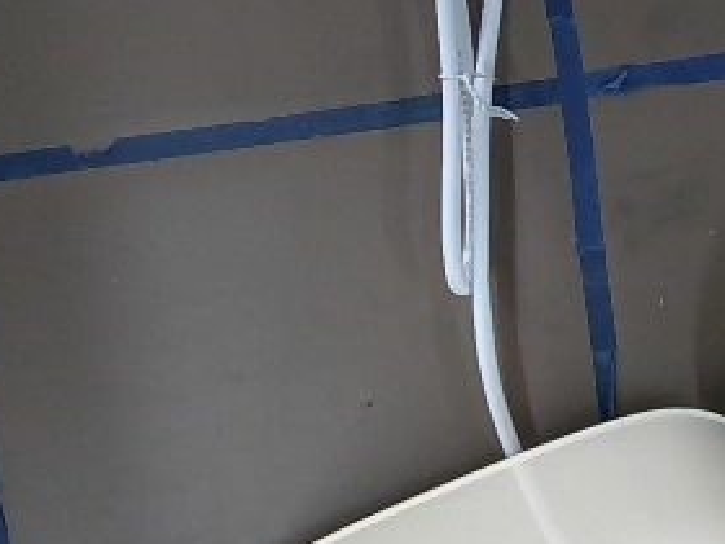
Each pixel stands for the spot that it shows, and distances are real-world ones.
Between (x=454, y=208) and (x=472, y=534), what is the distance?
0.12 meters

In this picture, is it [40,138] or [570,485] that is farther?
[40,138]

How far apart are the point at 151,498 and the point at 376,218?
14.1 cm

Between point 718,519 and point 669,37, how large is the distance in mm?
190

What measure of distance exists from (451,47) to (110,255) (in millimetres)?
154

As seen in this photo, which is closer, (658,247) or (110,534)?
(658,247)

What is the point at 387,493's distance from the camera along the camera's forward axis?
18.63 inches

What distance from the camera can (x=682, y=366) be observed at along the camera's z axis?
17.70 inches

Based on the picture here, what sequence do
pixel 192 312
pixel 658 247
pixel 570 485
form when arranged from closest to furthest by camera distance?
pixel 570 485 → pixel 658 247 → pixel 192 312

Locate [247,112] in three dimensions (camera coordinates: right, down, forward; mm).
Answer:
(-43, -60, 464)

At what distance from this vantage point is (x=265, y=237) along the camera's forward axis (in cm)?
46.9

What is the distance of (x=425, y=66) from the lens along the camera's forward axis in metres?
0.45

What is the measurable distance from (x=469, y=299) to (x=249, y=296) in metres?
0.08

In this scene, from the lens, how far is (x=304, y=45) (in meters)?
0.46

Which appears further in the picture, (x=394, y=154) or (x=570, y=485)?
(x=394, y=154)

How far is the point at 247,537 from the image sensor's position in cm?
48.4

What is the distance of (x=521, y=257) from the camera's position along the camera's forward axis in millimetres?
454

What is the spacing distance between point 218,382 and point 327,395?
4.2cm

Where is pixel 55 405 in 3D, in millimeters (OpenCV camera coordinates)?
(-117, 51, 491)

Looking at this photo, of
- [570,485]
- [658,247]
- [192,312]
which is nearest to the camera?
[570,485]

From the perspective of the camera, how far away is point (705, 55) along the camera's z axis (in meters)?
0.43

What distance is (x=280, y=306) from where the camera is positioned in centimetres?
47.1

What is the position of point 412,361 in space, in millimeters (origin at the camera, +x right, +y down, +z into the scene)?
(20, 34, 465)
